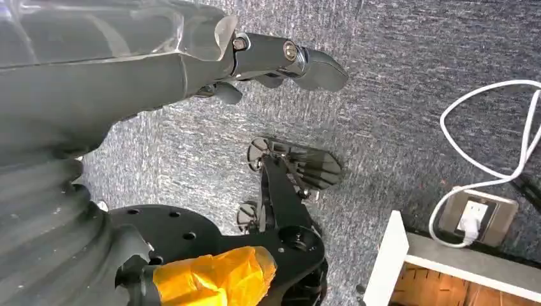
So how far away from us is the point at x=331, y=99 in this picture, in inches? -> 23.9
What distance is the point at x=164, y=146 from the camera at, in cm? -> 80.7
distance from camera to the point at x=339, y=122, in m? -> 0.613
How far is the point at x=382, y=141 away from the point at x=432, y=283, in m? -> 0.336
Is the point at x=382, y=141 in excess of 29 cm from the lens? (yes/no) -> yes
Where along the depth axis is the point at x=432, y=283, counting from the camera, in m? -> 0.600
